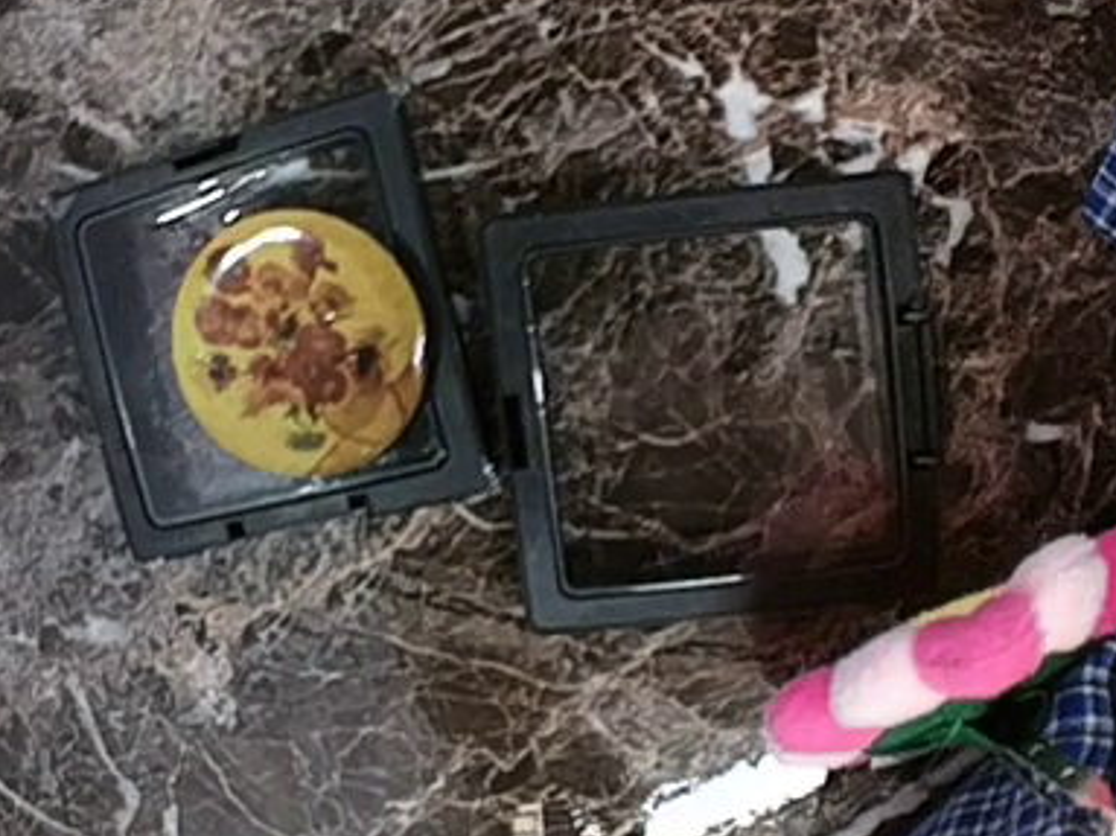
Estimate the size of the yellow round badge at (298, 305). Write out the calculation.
Actual size ~ 4.3 cm
Edges: (298, 211), (298, 476)
Size in the image = 476 - 211 = 265 px
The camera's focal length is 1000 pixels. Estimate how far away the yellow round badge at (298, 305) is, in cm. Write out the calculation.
Depth = focal length * actual size / size in the image = 1000 * 4.3 / 265 = 16.2 cm
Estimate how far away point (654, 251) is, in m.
0.165
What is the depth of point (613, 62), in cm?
16.2
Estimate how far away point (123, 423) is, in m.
0.169
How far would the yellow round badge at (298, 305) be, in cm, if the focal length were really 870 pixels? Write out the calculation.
Depth = focal length * actual size / size in the image = 870 * 4.3 / 265 = 14.1 cm
